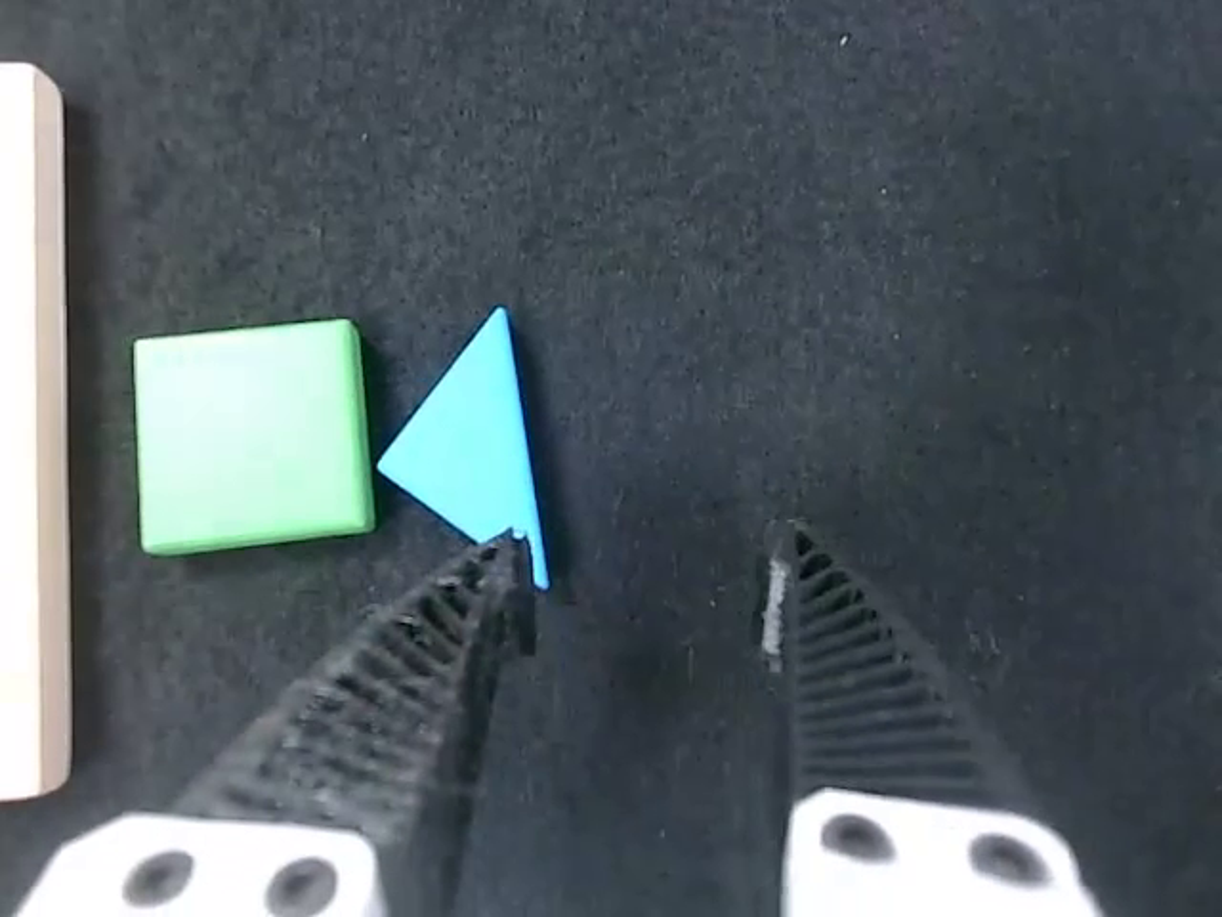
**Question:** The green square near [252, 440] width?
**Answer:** approx. 38 mm

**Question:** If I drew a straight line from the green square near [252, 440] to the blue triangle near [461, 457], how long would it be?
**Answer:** approx. 35 mm

